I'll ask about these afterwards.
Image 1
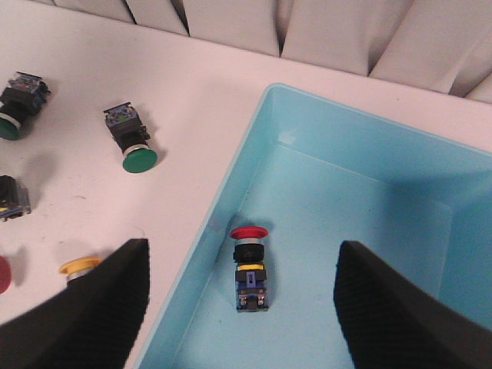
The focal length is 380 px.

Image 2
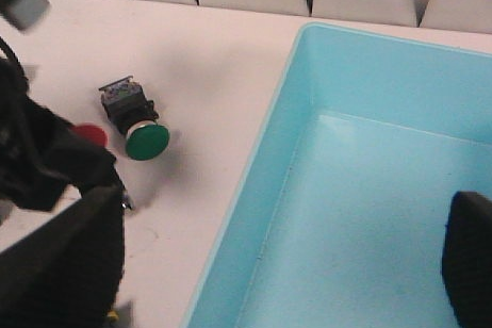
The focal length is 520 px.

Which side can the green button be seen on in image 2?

Left.

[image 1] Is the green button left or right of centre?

Left.

